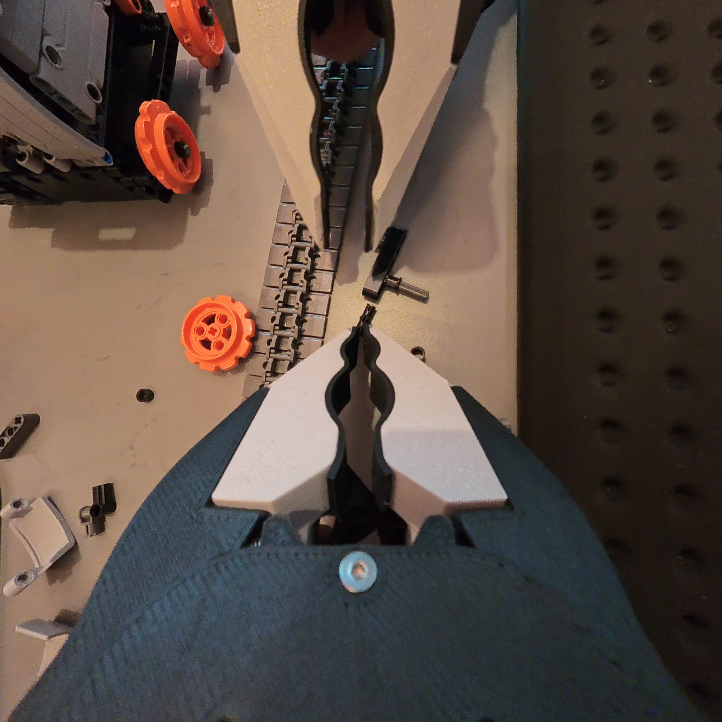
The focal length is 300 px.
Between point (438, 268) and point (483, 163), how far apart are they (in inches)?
2.39

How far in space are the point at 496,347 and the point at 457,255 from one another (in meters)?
0.050

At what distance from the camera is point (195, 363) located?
15.8 cm

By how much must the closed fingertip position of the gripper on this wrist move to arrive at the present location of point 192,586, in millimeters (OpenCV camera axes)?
(-26, 51, -104)

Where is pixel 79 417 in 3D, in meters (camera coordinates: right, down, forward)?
(-0.162, 0.033, 0.174)

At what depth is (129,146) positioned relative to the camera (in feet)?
0.520

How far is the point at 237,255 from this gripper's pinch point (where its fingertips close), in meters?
0.086

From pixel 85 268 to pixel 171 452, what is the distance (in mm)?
127

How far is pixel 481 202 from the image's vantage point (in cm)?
15.5

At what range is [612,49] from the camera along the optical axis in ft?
0.439

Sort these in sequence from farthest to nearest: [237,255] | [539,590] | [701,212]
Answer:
[237,255] → [701,212] → [539,590]

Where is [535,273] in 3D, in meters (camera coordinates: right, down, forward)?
(0.078, -0.039, 0.135)

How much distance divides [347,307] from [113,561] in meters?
0.129

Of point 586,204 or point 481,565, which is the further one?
point 586,204

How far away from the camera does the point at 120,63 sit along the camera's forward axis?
16.2cm

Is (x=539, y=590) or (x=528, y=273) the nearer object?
(x=539, y=590)

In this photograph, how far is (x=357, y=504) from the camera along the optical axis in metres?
0.146

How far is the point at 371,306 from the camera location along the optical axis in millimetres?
155

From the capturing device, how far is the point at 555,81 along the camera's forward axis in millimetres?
138

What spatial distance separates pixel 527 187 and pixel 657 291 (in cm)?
7.1

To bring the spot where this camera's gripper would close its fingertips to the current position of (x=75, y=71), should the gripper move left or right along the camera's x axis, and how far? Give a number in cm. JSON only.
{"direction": "left", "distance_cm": 12.4}

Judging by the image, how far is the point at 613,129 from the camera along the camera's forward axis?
130mm

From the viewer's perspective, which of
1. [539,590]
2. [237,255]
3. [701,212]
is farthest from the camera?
[237,255]

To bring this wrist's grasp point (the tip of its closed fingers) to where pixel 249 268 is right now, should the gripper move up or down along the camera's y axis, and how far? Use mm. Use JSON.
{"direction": "up", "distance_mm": 36}

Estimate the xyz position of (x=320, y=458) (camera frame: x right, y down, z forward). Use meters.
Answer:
(-0.010, 0.023, 0.072)

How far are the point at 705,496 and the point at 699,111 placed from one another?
0.506 ft
